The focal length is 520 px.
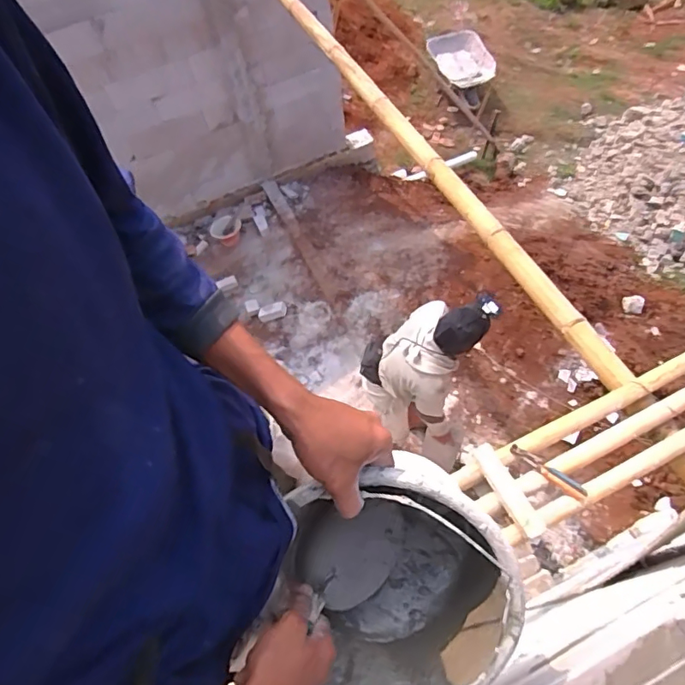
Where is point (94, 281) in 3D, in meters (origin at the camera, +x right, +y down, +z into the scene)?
(-0.141, -0.035, 0.294)

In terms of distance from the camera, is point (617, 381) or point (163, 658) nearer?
point (163, 658)

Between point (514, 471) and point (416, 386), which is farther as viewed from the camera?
point (416, 386)

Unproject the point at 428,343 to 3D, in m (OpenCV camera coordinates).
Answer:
(0.350, 0.005, 2.111)

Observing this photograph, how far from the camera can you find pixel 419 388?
2165 mm

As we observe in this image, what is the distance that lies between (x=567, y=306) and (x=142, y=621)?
167.7 centimetres

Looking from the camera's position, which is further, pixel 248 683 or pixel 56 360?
pixel 248 683

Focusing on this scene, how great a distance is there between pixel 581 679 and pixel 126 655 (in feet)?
1.518

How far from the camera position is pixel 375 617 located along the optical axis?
2.051 feet

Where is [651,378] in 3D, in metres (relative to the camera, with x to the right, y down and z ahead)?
(0.916, 0.108, 1.539)

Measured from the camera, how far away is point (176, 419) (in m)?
0.376

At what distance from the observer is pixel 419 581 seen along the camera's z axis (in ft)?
2.116

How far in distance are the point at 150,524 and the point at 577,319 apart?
5.444ft

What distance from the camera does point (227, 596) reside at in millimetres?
452

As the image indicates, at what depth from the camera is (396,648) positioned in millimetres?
595

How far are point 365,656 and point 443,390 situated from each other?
1.592 metres

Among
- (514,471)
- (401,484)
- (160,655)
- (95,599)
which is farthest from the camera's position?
(514,471)

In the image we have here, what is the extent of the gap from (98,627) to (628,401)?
160.2cm

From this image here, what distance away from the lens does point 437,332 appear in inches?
77.92

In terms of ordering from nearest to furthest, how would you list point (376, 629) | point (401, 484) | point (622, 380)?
point (401, 484) → point (376, 629) → point (622, 380)

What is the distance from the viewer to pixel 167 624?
396 millimetres

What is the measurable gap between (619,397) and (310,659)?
4.557 ft

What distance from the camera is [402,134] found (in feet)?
7.421
